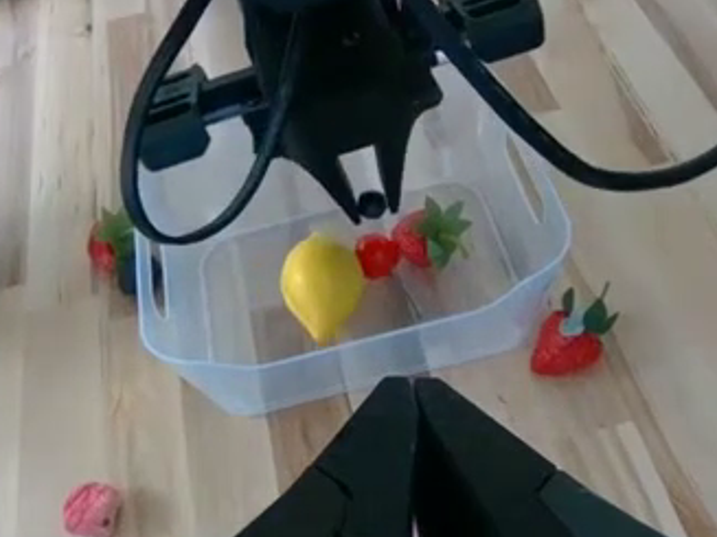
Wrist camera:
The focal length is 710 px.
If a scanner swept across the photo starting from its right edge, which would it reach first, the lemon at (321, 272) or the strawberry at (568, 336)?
the strawberry
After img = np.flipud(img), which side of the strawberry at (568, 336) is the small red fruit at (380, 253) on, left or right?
left
